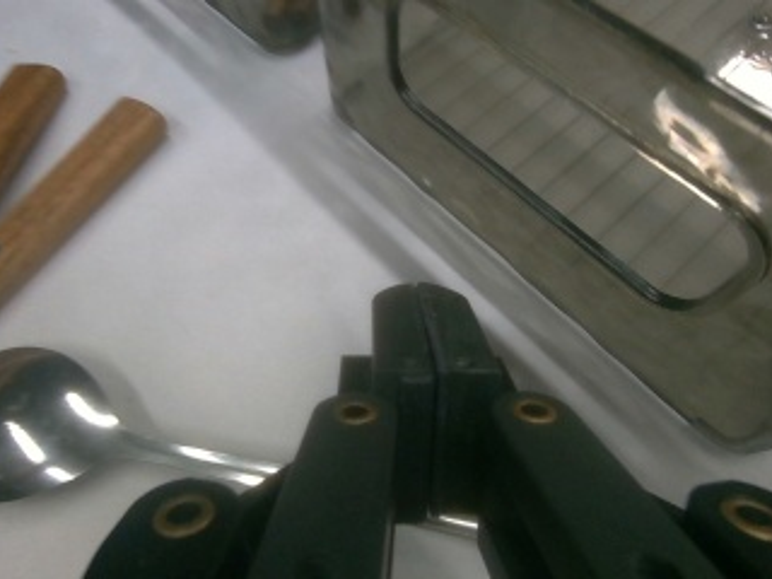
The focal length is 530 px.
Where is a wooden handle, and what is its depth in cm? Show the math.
Pixel: (15, 247)
Endpoints: (0, 223), (42, 263)
Apparent size = sqrt((42 - 0)^2 + (263 - 223)^2) = 58 px
Physical size ≈ 1.5 cm
Distance from the camera = focal length * physical size / apparent size = 530 * 1.5 / 58 = 13.7 cm
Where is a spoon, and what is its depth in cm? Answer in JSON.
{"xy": [30, 428], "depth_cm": 12.5}
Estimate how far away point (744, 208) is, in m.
0.074
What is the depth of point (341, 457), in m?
0.061
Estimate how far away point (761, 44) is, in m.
0.172
